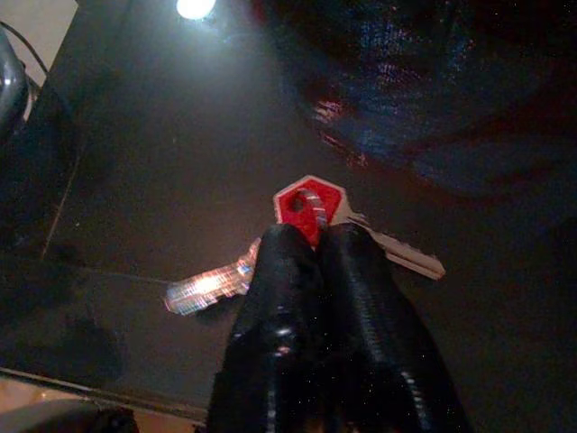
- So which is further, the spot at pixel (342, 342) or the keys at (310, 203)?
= keys at (310, 203)
